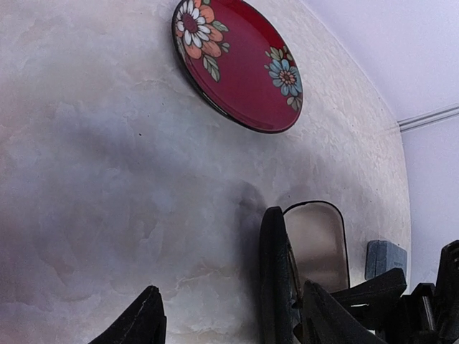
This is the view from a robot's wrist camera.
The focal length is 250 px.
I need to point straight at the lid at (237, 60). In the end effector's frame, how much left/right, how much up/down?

Right by 0.6 cm, up by 8.4 cm

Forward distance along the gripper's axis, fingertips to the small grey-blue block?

~16.5 cm

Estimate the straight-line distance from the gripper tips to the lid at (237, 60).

~20.2 cm

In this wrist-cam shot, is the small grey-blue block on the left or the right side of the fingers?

Right

